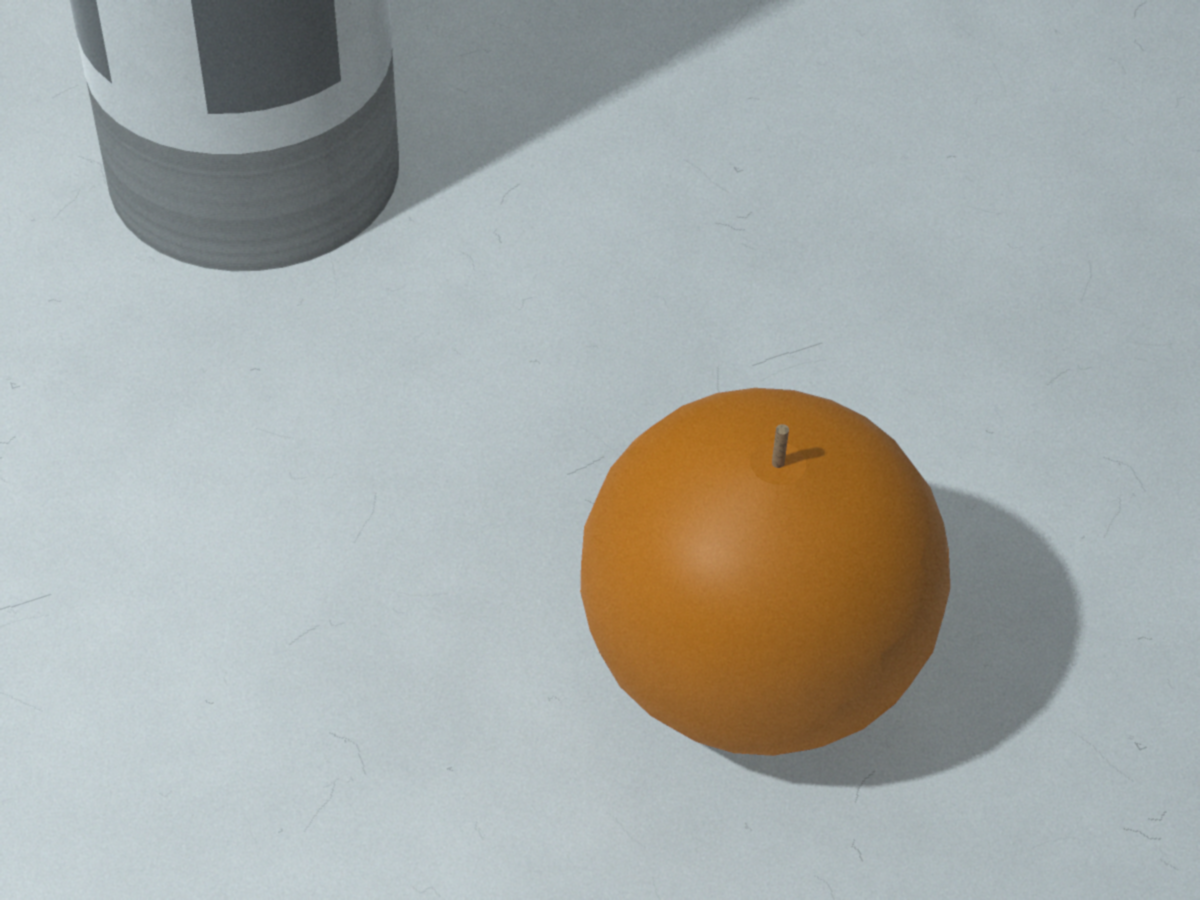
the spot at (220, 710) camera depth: 48.1cm.
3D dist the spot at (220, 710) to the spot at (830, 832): 13.2cm.
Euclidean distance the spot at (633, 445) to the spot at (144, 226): 16.9cm.
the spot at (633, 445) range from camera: 46.0cm.
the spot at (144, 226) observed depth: 56.4cm.
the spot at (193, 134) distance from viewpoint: 53.0cm.
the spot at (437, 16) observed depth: 62.9cm.
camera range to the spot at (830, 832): 46.6cm.
